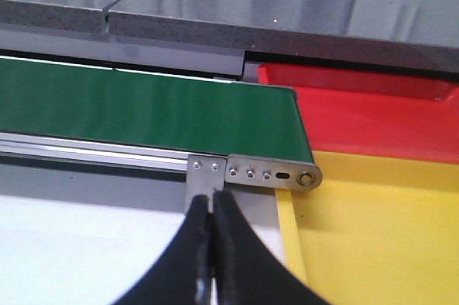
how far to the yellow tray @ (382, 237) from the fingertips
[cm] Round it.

29 cm

